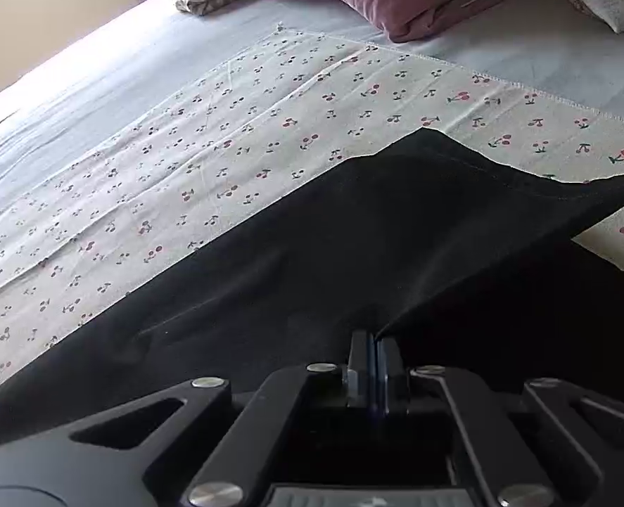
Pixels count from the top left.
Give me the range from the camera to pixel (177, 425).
It's about 0.077m away.

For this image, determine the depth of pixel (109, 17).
Somewhere near 2.195m.

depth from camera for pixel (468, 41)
I'd say 0.455m.

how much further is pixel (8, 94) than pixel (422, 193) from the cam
Around 0.937m deeper.

